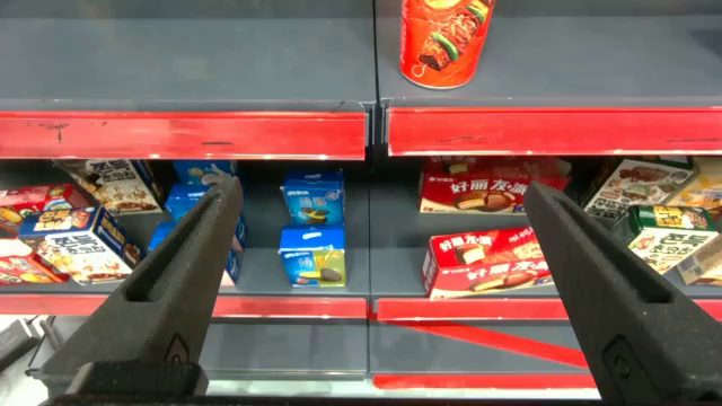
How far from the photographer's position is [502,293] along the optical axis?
2.144 feet

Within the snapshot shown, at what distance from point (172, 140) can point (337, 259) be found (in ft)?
1.071

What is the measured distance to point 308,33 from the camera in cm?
36.9

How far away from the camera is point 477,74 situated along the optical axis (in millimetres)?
329

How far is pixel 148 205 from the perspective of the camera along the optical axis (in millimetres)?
705

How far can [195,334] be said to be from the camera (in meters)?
0.088

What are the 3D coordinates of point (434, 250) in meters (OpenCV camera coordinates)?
(0.120, 0.081, 0.596)

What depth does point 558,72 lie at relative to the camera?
332 millimetres

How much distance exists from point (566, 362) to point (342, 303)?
670 mm

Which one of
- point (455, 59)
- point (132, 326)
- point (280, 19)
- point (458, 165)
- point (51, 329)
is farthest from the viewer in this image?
point (51, 329)

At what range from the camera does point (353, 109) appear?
30.5cm

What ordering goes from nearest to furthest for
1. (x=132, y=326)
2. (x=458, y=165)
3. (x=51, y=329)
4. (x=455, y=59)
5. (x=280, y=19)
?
(x=132, y=326), (x=455, y=59), (x=280, y=19), (x=458, y=165), (x=51, y=329)

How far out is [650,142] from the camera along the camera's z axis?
32.2 centimetres

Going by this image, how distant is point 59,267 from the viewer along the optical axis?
0.592 m

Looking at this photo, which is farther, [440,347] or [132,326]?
[440,347]

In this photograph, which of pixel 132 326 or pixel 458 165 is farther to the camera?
pixel 458 165

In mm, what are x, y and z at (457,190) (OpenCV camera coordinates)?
(183, -20, 699)

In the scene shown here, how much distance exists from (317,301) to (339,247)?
148 mm

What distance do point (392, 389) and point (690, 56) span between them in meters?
0.922

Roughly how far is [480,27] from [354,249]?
488 mm

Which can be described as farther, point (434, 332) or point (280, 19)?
point (434, 332)

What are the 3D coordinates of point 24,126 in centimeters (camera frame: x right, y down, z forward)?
(-27.7, -6.1, 30.4)

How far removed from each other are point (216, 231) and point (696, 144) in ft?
1.319
